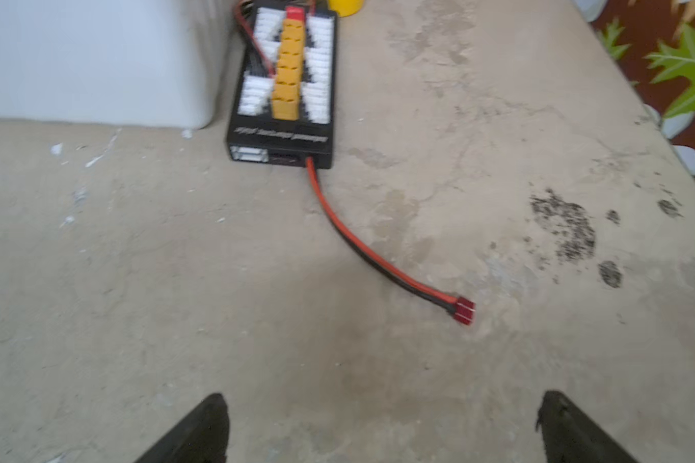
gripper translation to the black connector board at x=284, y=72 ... 6.5cm to the left, 6.4cm up, 19.3cm forward
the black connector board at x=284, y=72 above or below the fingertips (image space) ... above
